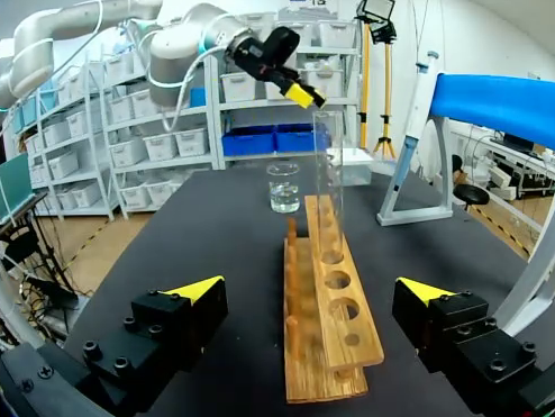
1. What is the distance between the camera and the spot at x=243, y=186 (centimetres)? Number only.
62.2
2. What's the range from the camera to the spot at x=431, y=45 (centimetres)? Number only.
174.5
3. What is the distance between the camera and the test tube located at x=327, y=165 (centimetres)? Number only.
16.2
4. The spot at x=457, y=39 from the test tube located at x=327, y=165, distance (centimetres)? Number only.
319.9
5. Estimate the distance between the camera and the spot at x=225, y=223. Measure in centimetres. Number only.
45.3
